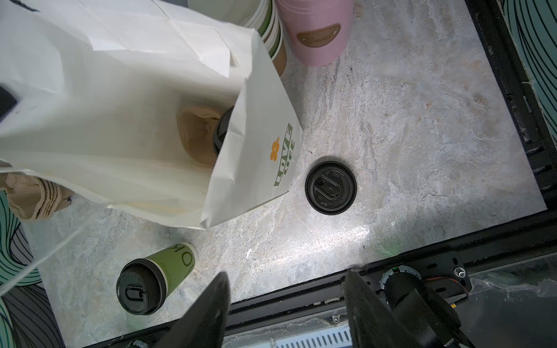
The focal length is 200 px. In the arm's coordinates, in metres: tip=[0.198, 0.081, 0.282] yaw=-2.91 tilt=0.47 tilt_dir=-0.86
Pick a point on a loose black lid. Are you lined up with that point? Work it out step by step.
Loose black lid: pixel (331, 187)
Spot straight below the gripper: (317, 194)
Error right in the picture ≈ 0.024 m
Error up in the picture ≈ 0.011 m
Picture right, in the arm's axes = (cos(yaw), sin(yaw)) = (cos(-2.91), sin(-2.91)) = (-0.973, -0.230)
Picture up, in the arm's axes = (-sin(yaw), cos(yaw)) = (0.230, -0.973)
Move = error right · picture right + error up · picture up = 0.024 · (-0.973, -0.230) + 0.011 · (0.230, -0.973) = (-0.021, -0.016) m
New position = tip + move = (0.198, 0.081) + (-0.021, -0.016) = (0.177, 0.065) m
Distance to move = √((-0.021)² + (-0.016)²) = 0.026 m
Lined up (within 0.02 m)? 0.026 ≥ 0.02, so no
